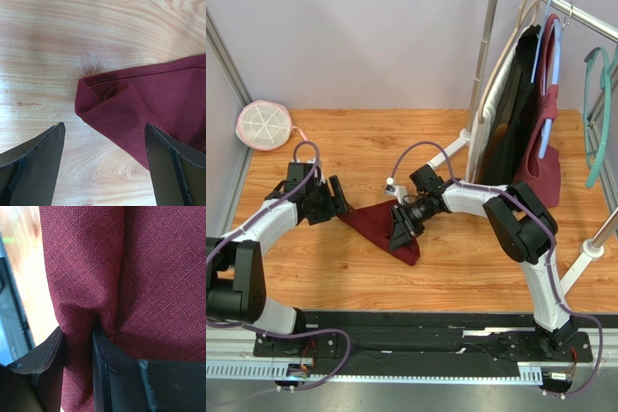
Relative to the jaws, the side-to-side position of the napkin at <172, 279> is 50 mm to the right.
